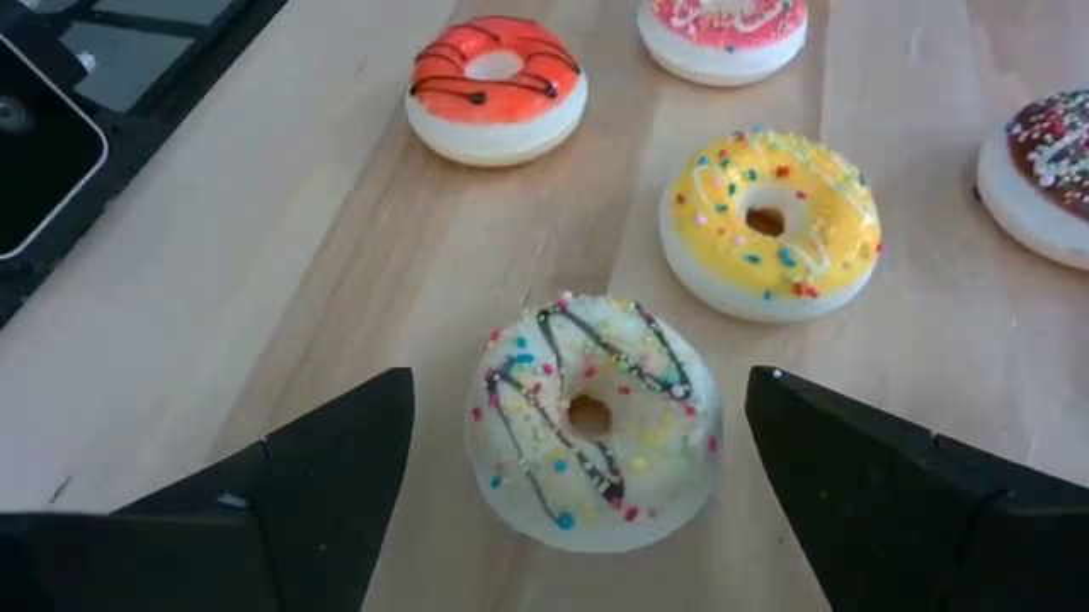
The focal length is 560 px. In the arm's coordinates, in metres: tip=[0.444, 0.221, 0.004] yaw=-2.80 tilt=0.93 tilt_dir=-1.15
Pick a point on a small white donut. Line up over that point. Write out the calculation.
Small white donut: at (591, 419)
Going straight down, the gripper lands at: (595, 396)
Offset right in the picture ≈ -0.001 m
Offset up in the picture ≈ -0.005 m
Picture right, in the arm's axes = (cos(yaw), sin(yaw)) = (cos(-2.80), sin(-2.80)) = (-0.942, -0.335)
Picture up, in the arm's axes = (-sin(yaw), cos(yaw)) = (0.335, -0.942)
Move = offset right × picture right + offset up × picture up = -0.001 × (-0.942, -0.335) + (-0.005) × (0.335, -0.942) = (-0.001, 0.005) m
Goal = tip + move = (0.444, 0.221) + (-0.001, 0.005) = (0.443, 0.226) m
Length of the move = √((-0.001)² + 0.005²) = 0.005 m
Lined up already (within 0.02 m)? 0.005 < 0.02, so yes
